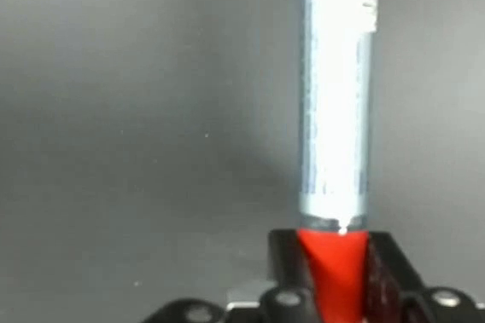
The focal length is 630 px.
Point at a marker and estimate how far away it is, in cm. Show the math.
Pixel: (335, 89)
Edges: (301, 123), (368, 124)
Apparent span = sqrt((368 - 301)^2 + (124 - 123)^2) = 67 px
Physical span ≈ 1.6 cm
Depth = focal length * physical span / apparent span = 630 * 1.6 / 67 = 15.0 cm
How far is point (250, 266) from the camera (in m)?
0.265
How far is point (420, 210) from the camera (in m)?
0.254
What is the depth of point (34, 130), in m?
0.256
